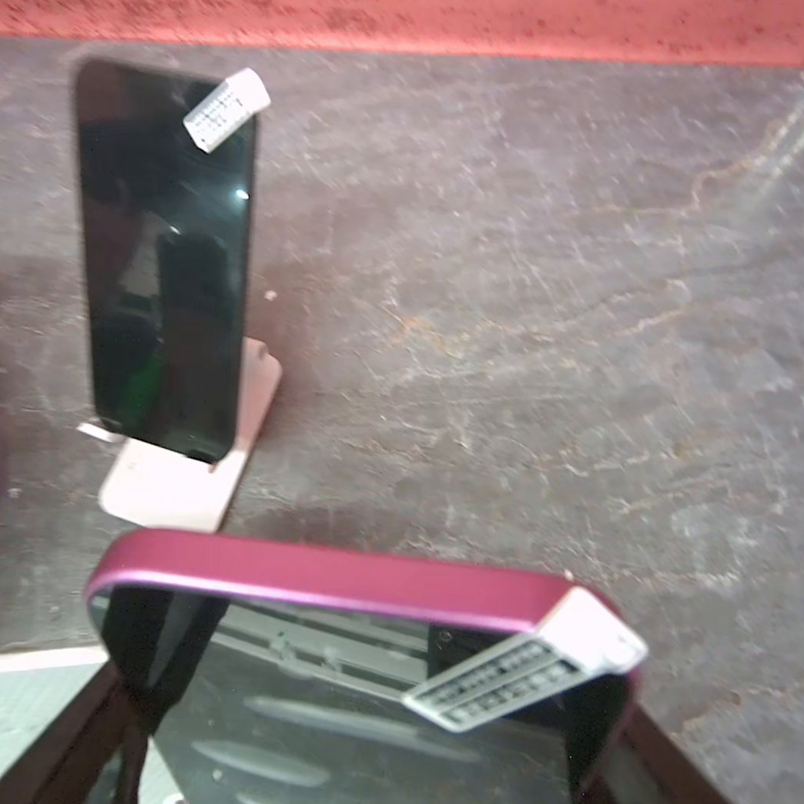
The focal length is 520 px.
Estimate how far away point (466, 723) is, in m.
0.071
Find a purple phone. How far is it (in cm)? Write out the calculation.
Location: (378, 700)
Edge pixels: (125, 682), (612, 737)
Apparent size = sqrt((612 - 125)^2 + (737 - 682)^2) = 490 px
True size: about 7.0 cm
Distance from the camera = focal length * true size / apparent size = 520 * 7.0 / 490 = 7.4 cm
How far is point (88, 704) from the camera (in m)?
0.078
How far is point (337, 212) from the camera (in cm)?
38.5
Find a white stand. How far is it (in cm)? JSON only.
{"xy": [162, 488], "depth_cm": 27.5}
